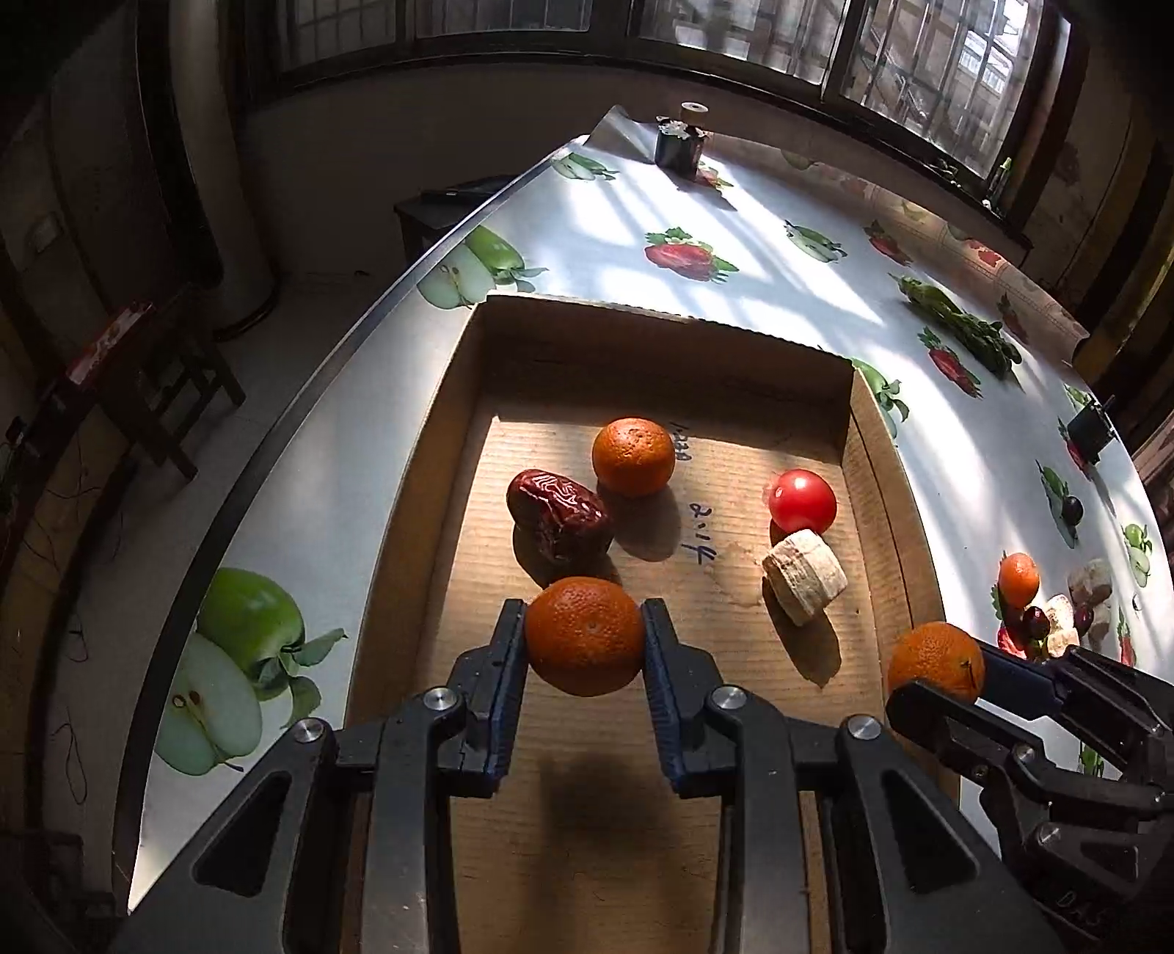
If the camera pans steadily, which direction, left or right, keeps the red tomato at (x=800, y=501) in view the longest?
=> right
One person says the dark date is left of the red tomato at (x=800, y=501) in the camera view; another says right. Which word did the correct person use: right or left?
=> left
